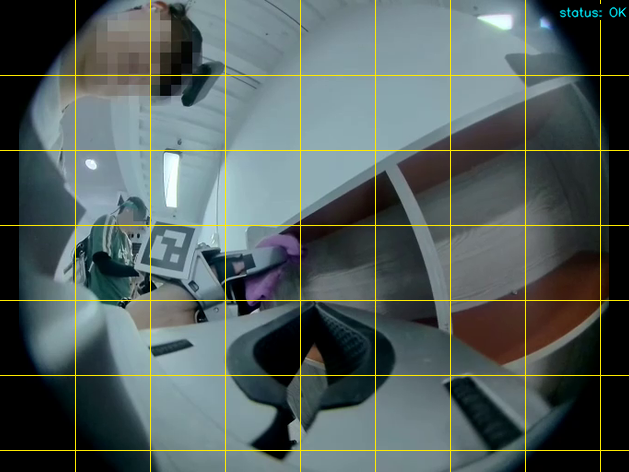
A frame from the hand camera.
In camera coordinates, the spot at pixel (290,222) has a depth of 20 centimetres.
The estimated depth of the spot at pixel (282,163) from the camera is 47 centimetres.
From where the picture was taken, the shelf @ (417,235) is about 10 centimetres away.
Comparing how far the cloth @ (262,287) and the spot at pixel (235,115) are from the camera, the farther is the spot at pixel (235,115).
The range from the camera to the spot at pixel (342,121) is 31 centimetres.
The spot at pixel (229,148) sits 109 centimetres from the camera.
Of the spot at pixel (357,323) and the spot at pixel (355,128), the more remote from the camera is the spot at pixel (355,128).
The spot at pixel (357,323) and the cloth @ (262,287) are 14 centimetres apart.
